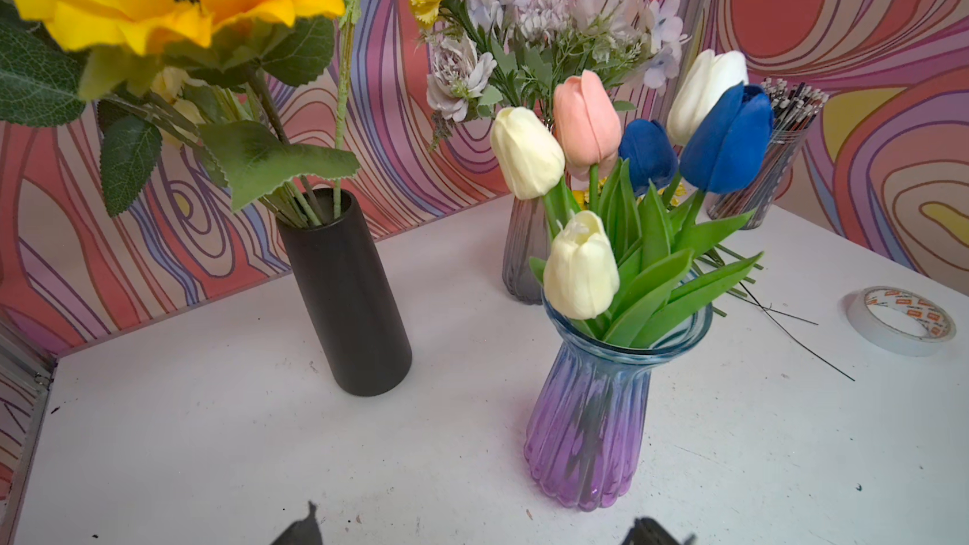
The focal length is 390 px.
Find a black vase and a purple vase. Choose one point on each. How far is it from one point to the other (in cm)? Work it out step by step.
Black vase: at (331, 252), depth ~ 33.3 cm
Purple vase: at (585, 430), depth ~ 29.1 cm
Gap across the image ~ 24.5 cm
Depth gap = 33.3 - 29.1 = 4.2 cm
Distance = sqrt(gap across the image**2 + depth gap**2) = sqrt(24.5**2 + 4.2**2) = 24.9 cm
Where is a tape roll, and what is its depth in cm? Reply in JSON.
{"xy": [892, 339], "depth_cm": 45.5}
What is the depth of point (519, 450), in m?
0.406
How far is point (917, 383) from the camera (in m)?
0.428
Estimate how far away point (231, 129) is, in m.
0.169
